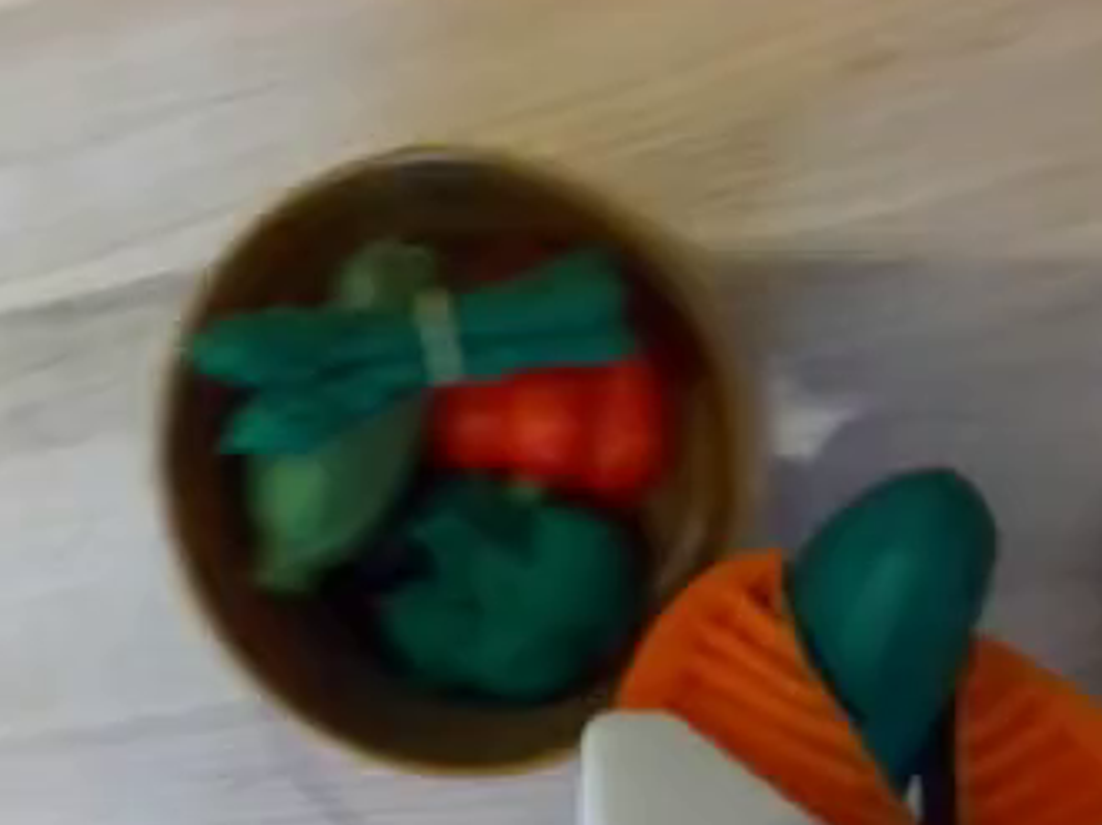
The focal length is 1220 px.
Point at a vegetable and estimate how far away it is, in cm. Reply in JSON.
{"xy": [559, 425], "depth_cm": 29.3}
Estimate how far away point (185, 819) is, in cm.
39.8
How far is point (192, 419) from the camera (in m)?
0.282
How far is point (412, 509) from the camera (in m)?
0.312
